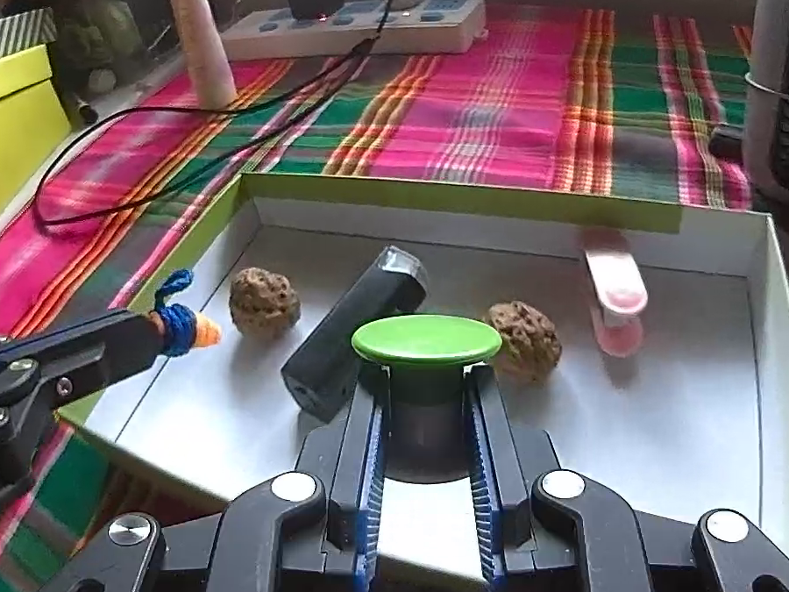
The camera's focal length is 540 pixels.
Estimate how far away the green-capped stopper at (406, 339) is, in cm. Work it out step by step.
Actual size ~ 3.2 cm
Opposite edges: (352, 338), (500, 342)
Apparent size = sqrt((500 - 352)**2 + (342 - 338)**2) = 148 px
Distance from the camera = focal length * actual size / apparent size = 540 * 3.2 / 148 = 11.7 cm
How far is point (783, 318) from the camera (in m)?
0.151
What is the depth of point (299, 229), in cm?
26.6
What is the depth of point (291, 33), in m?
0.452
